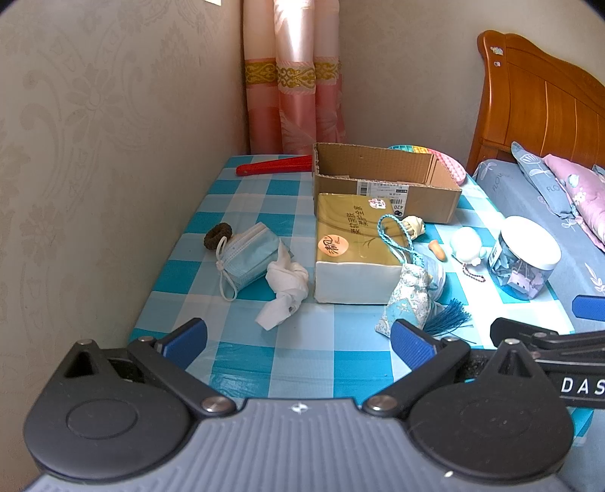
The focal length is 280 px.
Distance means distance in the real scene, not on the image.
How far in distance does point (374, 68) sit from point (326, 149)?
837 millimetres

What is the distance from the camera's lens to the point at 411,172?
48.7 cm

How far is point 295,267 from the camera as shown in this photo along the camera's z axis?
1.014 ft

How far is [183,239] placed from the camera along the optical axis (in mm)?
388

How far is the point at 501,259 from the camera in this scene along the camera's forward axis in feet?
0.999

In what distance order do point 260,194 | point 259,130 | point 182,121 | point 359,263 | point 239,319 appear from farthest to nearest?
point 259,130, point 260,194, point 182,121, point 239,319, point 359,263

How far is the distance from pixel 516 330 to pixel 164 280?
0.360 m

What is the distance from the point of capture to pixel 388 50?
0.921 metres

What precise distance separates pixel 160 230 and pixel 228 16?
1.642 feet

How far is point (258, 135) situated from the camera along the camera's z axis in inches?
27.90

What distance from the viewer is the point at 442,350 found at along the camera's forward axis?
0.271ft

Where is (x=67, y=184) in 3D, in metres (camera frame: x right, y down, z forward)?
(-0.189, -0.057, 0.166)

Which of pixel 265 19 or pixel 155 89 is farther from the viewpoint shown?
pixel 265 19

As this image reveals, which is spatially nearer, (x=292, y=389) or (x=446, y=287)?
(x=292, y=389)

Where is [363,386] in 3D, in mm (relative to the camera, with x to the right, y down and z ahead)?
(57, 117, 228)

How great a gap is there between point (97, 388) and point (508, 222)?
424mm

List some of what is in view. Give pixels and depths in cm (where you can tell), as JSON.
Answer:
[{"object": "gold tissue pack", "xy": [355, 246], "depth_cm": 27.8}, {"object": "desk", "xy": [302, 363], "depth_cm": 24.7}, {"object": "open cardboard box", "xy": [385, 180]}, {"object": "blue face mask", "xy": [247, 257], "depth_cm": 31.0}, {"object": "dark hair tie", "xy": [217, 235]}, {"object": "crumpled white tissue", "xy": [285, 293], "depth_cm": 28.1}]

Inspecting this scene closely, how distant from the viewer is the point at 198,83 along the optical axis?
38.7 cm
